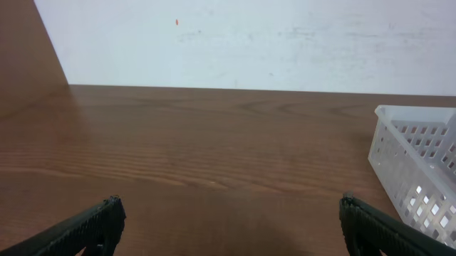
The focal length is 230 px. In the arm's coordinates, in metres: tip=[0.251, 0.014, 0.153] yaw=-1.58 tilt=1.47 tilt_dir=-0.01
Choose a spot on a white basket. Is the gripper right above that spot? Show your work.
White basket: pixel (412, 158)
Where the gripper would land: below the picture
Error right in the picture ≈ 0.200 m
Error up in the picture ≈ 0.132 m
Picture right, in the arm's axes = (cos(yaw), sin(yaw)) = (cos(-1.58), sin(-1.58)) = (-0.009, -1.000)
Picture up, in the arm's axes = (-sin(yaw), cos(yaw)) = (1.000, -0.009)
Move = error right × picture right + error up × picture up = 0.200 × (-0.009, -1.000) + 0.132 × (1.000, -0.009) = (0.130, -0.201) m
Goal = tip + move = (0.251, 0.014) + (0.130, -0.201) = (0.381, -0.187) m
Distance to move = √(0.130² + (-0.201)²) = 0.239 m
Lined up (within 0.02 m)? 0.239 ≥ 0.02, so no
